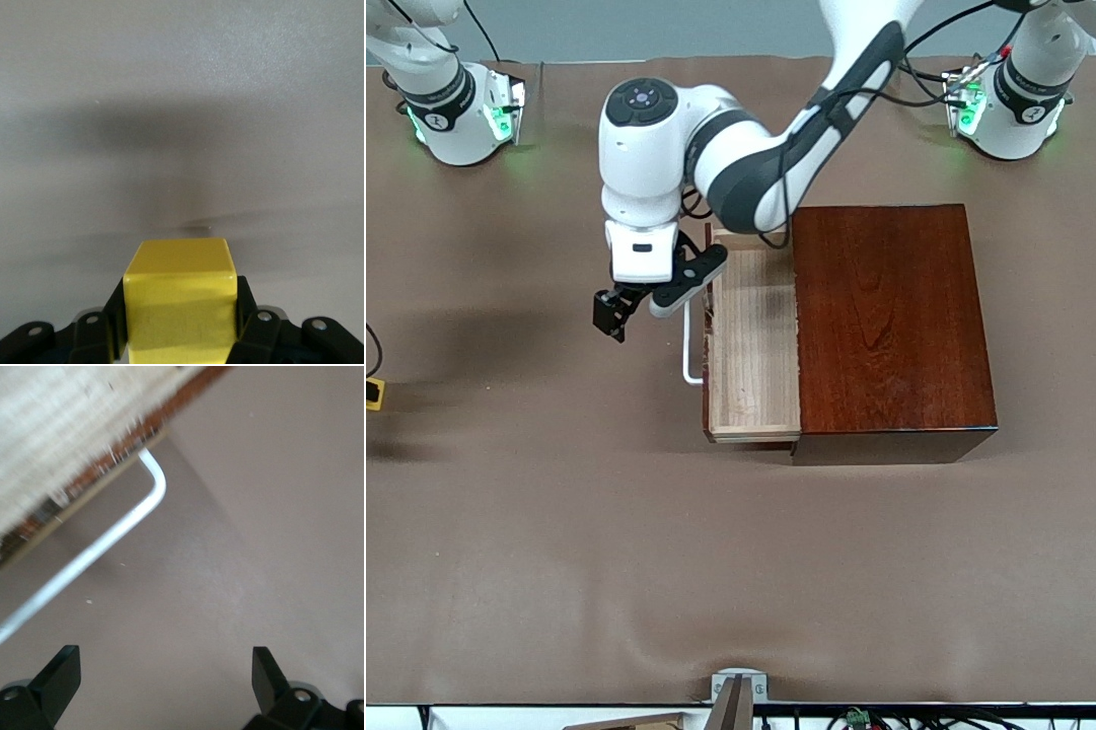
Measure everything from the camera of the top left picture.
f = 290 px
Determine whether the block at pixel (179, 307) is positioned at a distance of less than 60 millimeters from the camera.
No

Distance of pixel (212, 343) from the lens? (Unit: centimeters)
Approximately 13.0 centimeters

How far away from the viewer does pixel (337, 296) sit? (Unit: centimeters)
Approximately 20.3 centimeters

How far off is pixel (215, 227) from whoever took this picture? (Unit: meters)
Approximately 0.194 meters

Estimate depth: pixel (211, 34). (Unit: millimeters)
Approximately 160 millimeters

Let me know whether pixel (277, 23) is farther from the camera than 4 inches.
Yes

